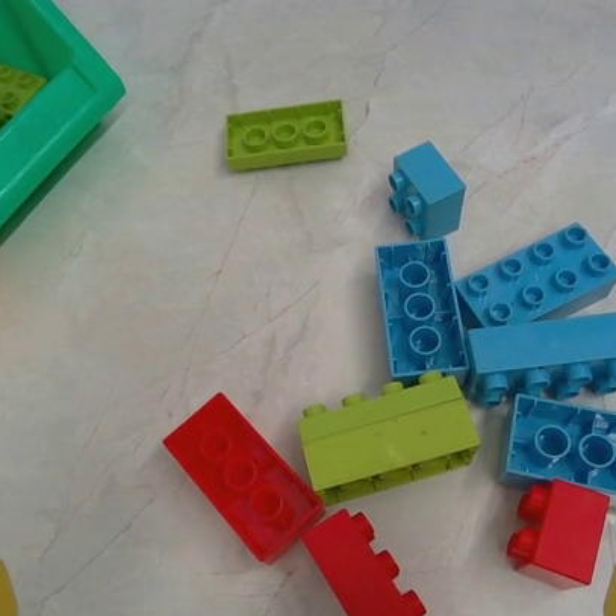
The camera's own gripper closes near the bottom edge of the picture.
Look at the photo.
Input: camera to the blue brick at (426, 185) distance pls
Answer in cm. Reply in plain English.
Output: 26.5 centimeters.
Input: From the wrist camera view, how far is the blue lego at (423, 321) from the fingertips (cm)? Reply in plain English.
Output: Estimated at 17.2 centimeters.
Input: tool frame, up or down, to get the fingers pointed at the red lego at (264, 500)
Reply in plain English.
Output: In the end effector's frame, pointing straight at the red lego at (264, 500) requires the gripper to move down.
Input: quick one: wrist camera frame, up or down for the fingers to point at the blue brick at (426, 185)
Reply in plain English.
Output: Up, in its own frame.
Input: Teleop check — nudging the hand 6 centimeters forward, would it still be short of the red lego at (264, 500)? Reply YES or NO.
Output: YES
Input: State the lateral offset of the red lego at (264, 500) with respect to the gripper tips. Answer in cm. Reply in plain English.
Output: About 1.6 centimeters left, I think.
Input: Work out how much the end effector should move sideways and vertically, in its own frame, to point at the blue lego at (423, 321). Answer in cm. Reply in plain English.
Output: The gripper should go 4.9 centimeters right and 2.0 centimeters down.
